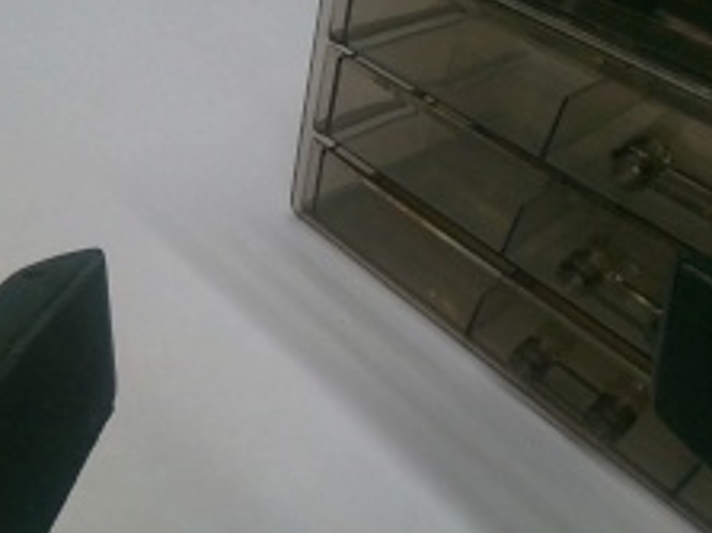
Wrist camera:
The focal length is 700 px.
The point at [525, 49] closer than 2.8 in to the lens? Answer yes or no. No.
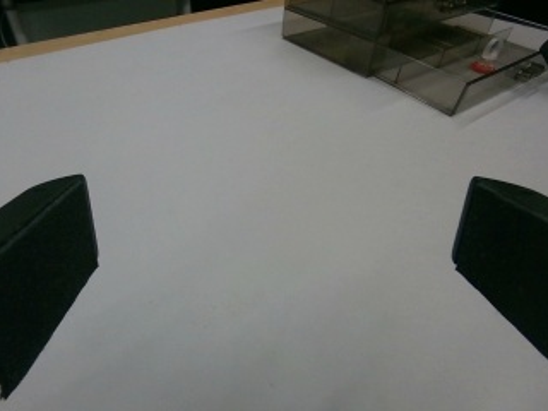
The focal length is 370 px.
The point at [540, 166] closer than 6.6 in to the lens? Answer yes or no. No.
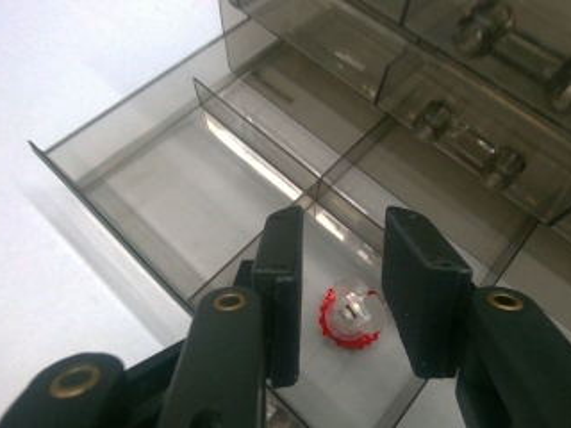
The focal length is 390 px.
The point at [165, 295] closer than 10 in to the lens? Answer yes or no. Yes.
